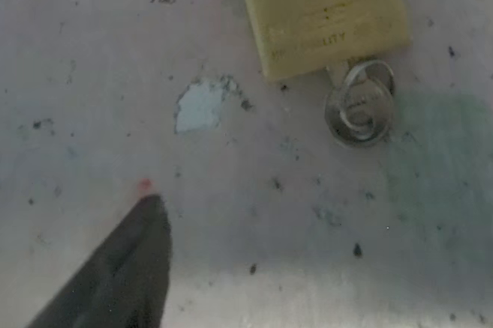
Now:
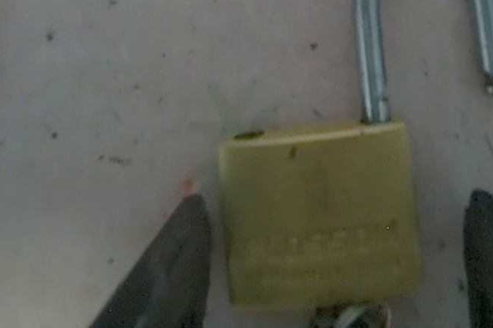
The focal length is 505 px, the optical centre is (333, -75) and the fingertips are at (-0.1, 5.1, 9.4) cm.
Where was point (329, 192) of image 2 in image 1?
out of view
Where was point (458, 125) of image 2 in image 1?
out of view
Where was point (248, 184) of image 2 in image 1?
out of view
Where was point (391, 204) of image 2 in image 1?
out of view
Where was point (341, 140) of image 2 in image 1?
out of view
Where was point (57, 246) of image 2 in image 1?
[129, 72]
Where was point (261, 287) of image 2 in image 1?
[284, 60]
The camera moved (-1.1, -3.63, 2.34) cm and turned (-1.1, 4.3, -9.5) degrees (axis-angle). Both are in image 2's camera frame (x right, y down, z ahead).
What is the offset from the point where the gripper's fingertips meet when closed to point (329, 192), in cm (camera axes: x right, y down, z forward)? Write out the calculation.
Same point in image 1: out of view, so can't triangulate
Depth by eye ≈ 9.1 cm
Right of the camera ≈ -0.1 cm
Down from the camera ≈ 4.5 cm
Offset = (right, down, depth) - fingertips = (-0.1, 4.5, 9.1) - (-0.1, 5.1, 9.4) = (0.0, -0.6, -0.3) cm
Between the fingers? yes
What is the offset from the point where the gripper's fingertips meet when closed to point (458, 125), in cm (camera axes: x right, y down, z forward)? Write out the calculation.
Same point in image 1: out of view, so can't triangulate
Depth by eye ≈ 10.1 cm
Right of the camera ≈ 2.5 cm
Down from the camera ≈ 3.7 cm
Offset = (right, down, depth) - fingertips = (2.5, 3.7, 10.1) - (-0.1, 5.1, 9.4) = (2.6, -1.4, 0.7) cm
Between the fingers? maybe
